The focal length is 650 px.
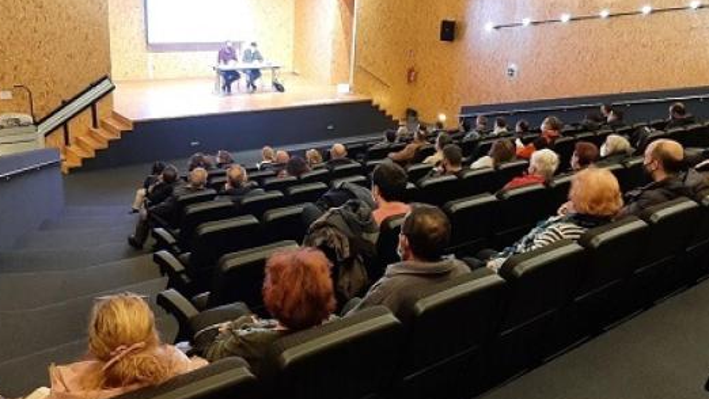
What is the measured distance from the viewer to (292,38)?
15875 millimetres

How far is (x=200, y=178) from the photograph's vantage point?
585cm

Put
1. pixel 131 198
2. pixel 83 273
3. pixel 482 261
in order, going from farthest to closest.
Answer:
pixel 131 198 → pixel 83 273 → pixel 482 261

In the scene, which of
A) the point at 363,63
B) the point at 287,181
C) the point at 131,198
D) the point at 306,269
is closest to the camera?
the point at 306,269

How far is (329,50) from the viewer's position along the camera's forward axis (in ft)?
47.2

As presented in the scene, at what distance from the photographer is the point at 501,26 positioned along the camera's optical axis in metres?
12.1

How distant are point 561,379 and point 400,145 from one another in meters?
5.44

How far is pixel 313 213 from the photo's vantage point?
358cm

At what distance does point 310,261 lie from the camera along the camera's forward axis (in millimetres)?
1950

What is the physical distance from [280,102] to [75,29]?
12.2 feet

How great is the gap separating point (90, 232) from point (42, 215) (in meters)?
1.04

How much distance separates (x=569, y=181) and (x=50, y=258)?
397 cm

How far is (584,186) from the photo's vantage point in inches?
113

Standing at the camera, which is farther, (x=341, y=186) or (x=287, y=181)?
(x=287, y=181)

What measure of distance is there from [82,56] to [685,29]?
8955 millimetres

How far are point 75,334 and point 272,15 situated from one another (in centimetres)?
1301

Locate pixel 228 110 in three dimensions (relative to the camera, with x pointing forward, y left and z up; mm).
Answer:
(11243, 2168, 1536)

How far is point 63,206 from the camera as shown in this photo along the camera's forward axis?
797 centimetres

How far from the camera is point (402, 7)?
13625 mm

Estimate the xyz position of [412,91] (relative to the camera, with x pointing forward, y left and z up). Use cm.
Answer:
(1425, -127, 238)

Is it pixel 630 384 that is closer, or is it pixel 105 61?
pixel 630 384

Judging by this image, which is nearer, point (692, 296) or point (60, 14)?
point (692, 296)

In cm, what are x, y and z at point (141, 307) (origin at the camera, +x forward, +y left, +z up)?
(173, 56, -29)
